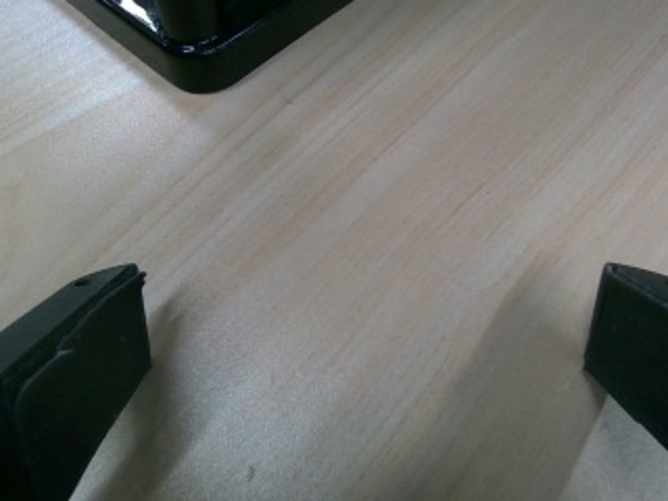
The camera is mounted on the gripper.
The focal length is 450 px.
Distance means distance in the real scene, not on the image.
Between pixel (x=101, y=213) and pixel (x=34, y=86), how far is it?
5cm.

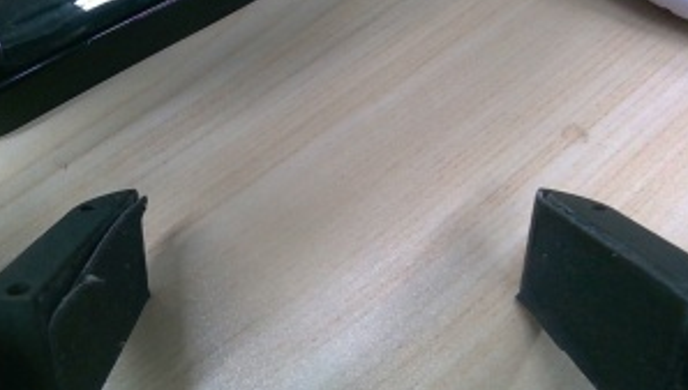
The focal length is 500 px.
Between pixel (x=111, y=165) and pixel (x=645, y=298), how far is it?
10cm.

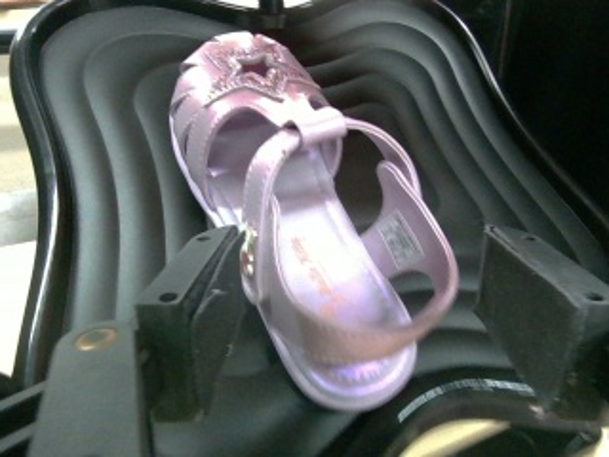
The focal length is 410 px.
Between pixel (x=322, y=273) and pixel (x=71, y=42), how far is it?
19cm.

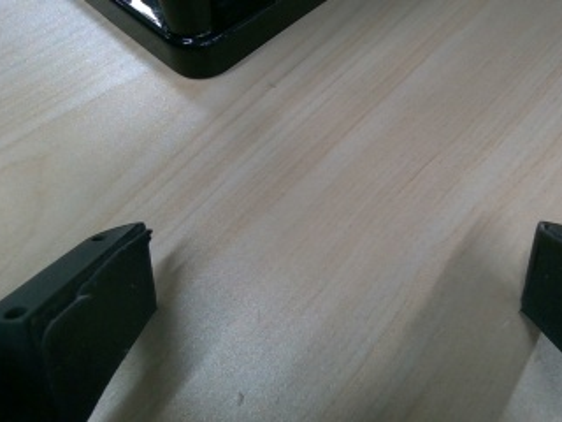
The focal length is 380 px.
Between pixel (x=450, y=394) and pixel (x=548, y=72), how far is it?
11cm.

